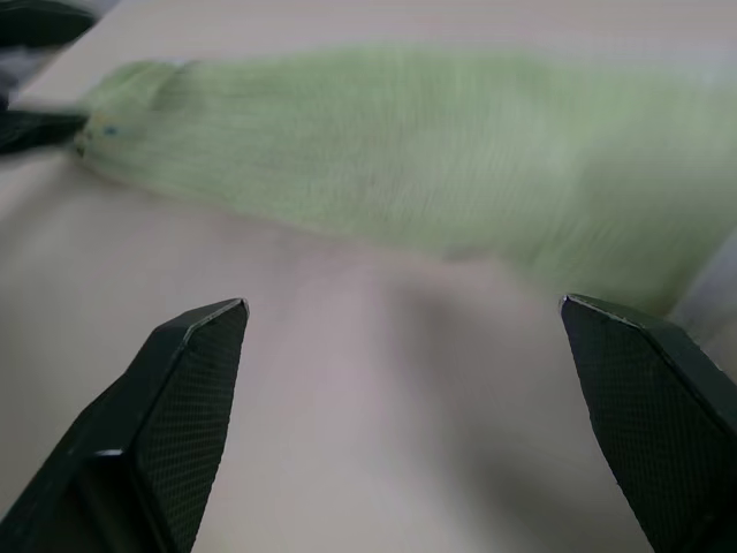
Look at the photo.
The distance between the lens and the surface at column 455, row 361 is 137 mm.
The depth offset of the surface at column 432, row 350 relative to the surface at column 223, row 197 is -92 mm.
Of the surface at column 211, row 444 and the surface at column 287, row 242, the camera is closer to the surface at column 211, row 444.
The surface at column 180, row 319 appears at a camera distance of 80 mm.
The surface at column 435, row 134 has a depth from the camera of 183 mm.
